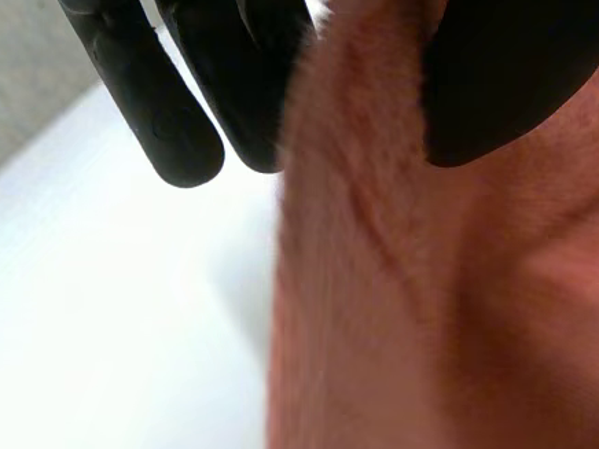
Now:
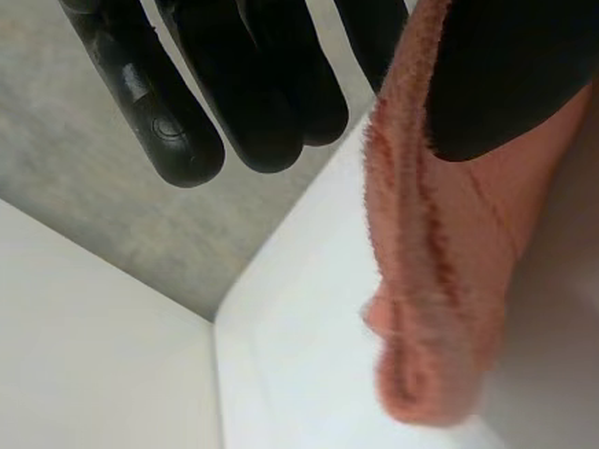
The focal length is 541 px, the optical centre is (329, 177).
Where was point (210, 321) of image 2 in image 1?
out of view
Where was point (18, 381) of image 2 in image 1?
out of view
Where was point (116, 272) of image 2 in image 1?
out of view
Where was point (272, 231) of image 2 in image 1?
out of view
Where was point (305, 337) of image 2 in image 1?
out of view
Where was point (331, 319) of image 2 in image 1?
out of view
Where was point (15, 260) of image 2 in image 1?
out of view
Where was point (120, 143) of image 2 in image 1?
out of view
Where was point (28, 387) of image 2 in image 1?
out of view
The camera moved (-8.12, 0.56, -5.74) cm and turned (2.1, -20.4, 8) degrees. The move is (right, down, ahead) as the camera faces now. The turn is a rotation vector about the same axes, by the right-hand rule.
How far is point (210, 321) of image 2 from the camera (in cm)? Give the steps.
In image 1: out of view, so can't triangulate
Depth by eye ~ 74.5 cm
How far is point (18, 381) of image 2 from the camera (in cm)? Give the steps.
In image 1: out of view, so can't triangulate
Depth by eye ~ 43.3 cm
